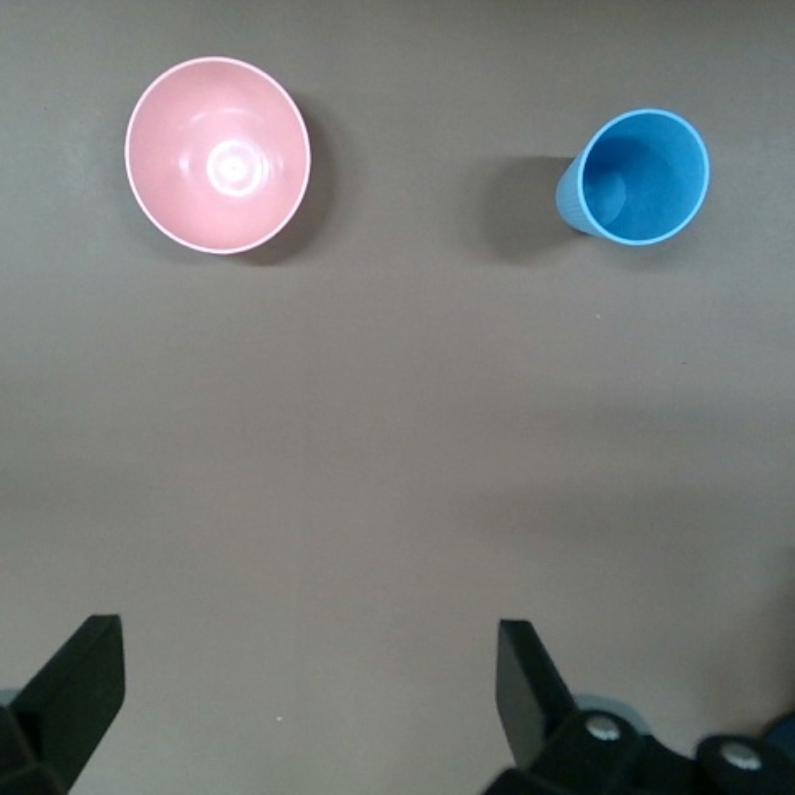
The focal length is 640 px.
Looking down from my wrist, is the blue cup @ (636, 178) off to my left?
no
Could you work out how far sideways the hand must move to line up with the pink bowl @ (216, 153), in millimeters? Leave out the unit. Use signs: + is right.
-97
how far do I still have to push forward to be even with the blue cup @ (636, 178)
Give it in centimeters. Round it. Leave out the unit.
34
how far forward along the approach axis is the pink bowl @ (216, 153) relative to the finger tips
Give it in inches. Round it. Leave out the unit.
14
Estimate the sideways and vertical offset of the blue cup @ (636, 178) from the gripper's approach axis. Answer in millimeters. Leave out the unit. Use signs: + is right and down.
(223, -189)
